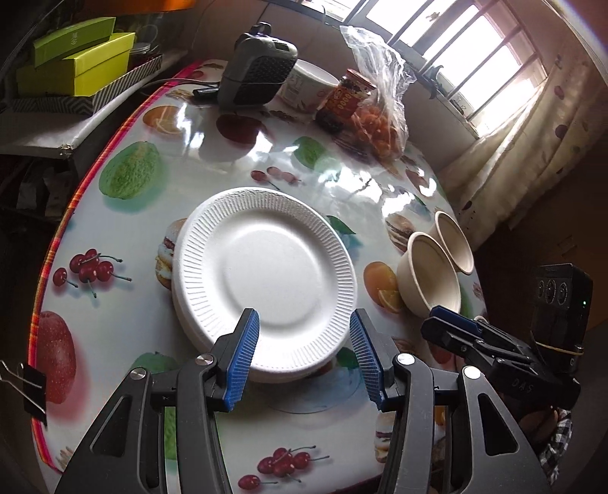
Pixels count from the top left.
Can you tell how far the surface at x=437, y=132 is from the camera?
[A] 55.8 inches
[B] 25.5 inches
[B]
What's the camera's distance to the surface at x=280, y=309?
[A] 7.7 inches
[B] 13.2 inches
[A]
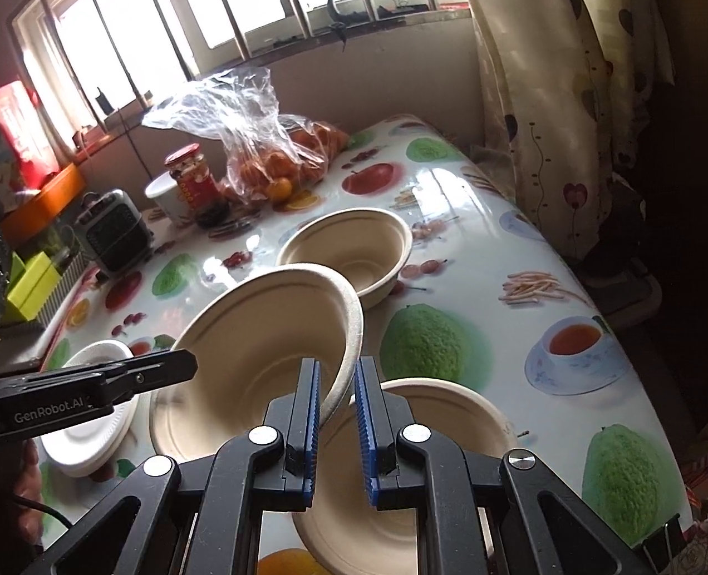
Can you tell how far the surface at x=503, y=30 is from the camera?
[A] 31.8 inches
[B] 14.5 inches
[B]
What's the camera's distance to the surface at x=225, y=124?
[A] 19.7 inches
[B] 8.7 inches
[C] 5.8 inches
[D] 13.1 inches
[A]
